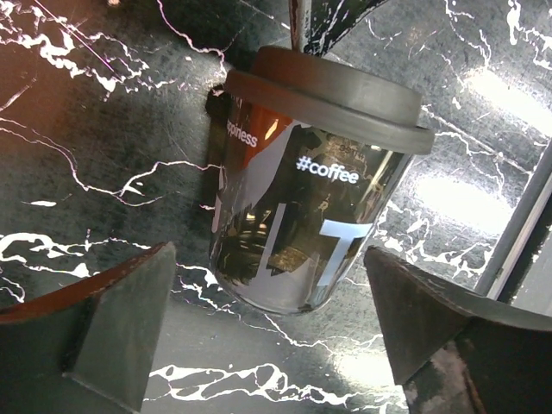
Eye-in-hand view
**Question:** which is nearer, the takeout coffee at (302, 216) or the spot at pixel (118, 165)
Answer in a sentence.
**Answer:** It looks like the takeout coffee at (302, 216) is nearer.

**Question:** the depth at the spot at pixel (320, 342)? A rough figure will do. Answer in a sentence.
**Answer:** It's roughly 23 cm from the lens.

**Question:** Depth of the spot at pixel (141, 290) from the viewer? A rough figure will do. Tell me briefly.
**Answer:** About 11 cm from the camera.

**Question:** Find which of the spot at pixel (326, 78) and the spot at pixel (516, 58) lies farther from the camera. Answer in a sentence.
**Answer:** The spot at pixel (516, 58) is deeper.

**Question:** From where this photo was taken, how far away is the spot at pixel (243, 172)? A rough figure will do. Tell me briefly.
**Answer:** About 13 cm from the camera.

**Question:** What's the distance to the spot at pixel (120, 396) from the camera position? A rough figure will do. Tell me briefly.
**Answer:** Roughly 10 cm.

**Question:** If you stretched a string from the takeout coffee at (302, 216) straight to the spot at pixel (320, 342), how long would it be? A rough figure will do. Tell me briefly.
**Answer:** 14 cm or so.

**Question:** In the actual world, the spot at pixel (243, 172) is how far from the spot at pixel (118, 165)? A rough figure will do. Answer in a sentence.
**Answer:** My estimate is 8 cm.

